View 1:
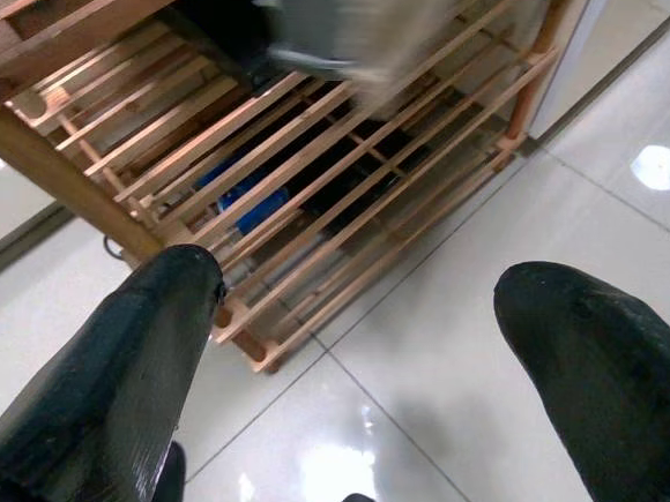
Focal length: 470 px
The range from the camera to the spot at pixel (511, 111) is 742 millimeters.
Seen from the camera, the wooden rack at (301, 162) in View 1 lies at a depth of 410 millimeters.
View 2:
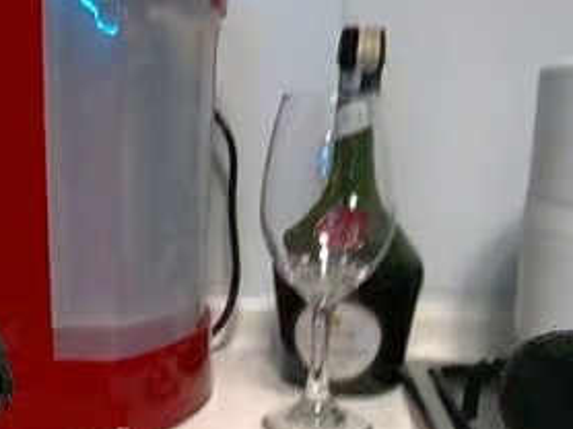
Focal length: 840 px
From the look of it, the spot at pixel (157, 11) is 439 millimeters from the camera.
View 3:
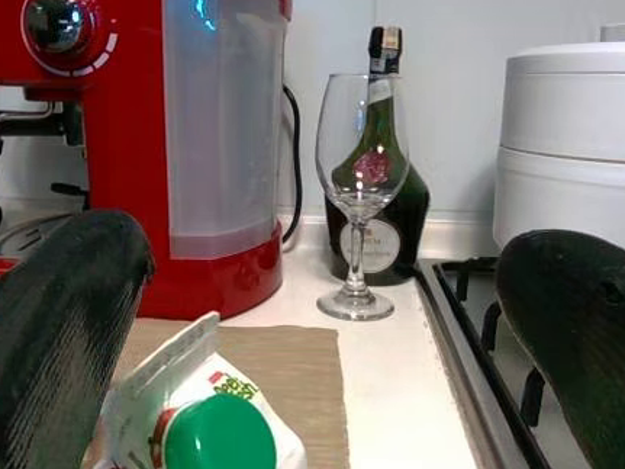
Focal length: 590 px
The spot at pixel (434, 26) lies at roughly 601 millimeters from the camera.
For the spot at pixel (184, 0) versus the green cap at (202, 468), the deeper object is the spot at pixel (184, 0).
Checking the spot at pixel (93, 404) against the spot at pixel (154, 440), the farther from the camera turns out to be the spot at pixel (154, 440).
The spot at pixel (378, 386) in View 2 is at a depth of 533 millimeters.
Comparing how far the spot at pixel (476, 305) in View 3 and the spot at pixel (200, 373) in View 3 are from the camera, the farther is the spot at pixel (476, 305) in View 3.
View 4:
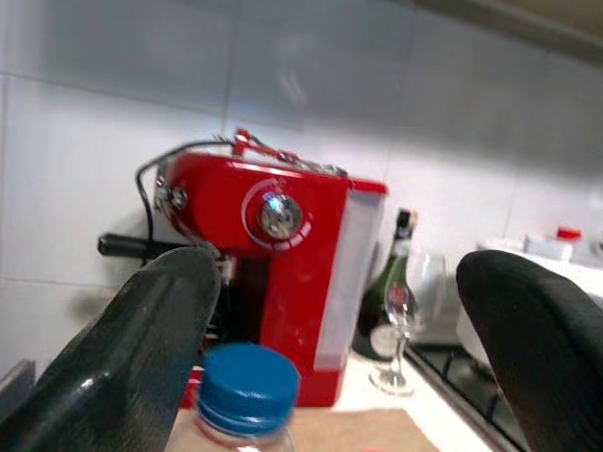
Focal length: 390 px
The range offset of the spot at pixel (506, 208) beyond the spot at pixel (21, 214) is 239 millimeters.
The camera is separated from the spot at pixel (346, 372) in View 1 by 722 millimeters.
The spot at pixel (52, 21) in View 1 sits 206 millimeters from the camera.
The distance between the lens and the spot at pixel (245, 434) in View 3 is 162 millimeters.
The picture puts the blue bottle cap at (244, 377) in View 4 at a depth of 121 millimeters.
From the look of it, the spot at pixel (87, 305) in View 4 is 578 millimeters from the camera.
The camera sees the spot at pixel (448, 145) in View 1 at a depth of 617 millimeters.
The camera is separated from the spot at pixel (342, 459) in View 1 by 673 millimeters.
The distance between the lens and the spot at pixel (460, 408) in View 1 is 679 millimeters.
